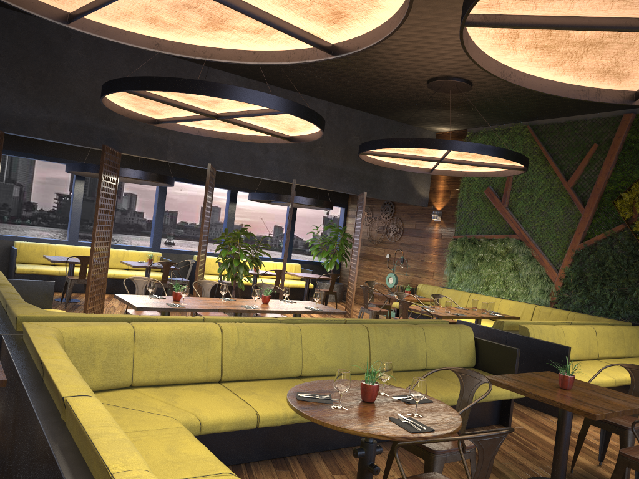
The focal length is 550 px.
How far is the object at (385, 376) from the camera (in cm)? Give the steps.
Edge pixels: (386, 361), (383, 395)
Physical size ≈ 21.2 cm
Size in the image = √((386 − 383)² + (395 − 361)²) = 34 px
Distance = focal length × physical size / size in the image = 550 × 21.2 / 34 = 342.9 cm
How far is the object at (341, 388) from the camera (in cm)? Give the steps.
Edge pixels: (344, 370), (338, 409)
Physical size ≈ 21.8 cm
Size in the image = √((344 − 338)² + (409 − 370)²) = 39 px
Distance = focal length × physical size / size in the image = 550 × 21.8 / 39 = 307.4 cm
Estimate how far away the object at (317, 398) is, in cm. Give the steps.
Edge pixels: (296, 396), (332, 400)
Physical size ≈ 21.2 cm
Size in the image = √((332 − 296)² + (400 − 396)²) = 36 px
Distance = focal length × physical size / size in the image = 550 × 21.2 / 36 = 323.9 cm
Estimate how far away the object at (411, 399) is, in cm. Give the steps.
Edge pixels: (392, 396), (432, 402)
Physical size ≈ 24.9 cm
Size in the image = √((432 − 392)² + (402 − 396)²) = 40 px
Distance = focal length × physical size / size in the image = 550 × 24.9 / 40 = 342.4 cm
